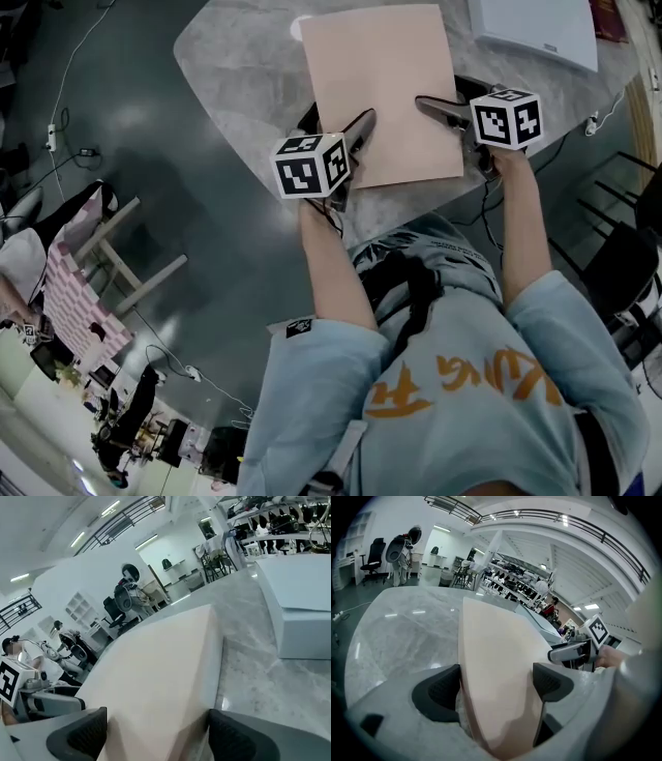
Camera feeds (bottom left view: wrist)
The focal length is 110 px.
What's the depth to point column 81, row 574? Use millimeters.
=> It's roughly 2877 mm from the lens.
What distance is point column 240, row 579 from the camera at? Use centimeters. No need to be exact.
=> Looks like 35 cm.
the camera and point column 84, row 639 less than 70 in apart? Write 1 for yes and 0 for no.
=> 0
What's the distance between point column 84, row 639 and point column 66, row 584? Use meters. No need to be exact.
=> Just about 1.90 m.
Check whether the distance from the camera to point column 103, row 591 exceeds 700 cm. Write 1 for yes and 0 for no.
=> 0
